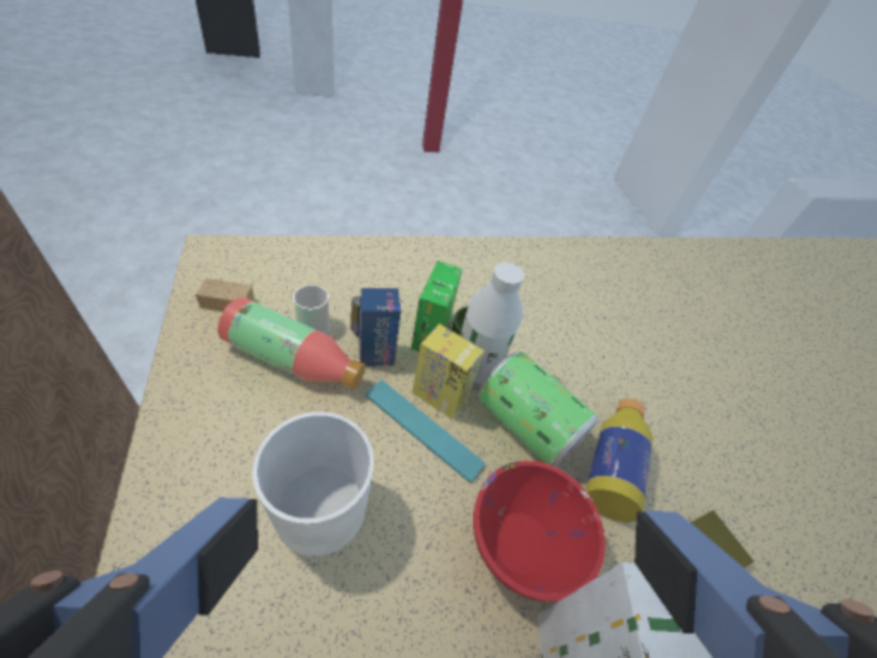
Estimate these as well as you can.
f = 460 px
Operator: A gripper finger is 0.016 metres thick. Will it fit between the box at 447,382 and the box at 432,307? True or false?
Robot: True.
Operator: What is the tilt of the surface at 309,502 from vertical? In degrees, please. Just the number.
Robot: 90
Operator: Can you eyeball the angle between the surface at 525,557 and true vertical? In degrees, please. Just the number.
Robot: 90
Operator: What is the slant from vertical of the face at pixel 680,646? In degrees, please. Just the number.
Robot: 90
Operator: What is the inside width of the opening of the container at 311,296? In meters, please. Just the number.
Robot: 0.037
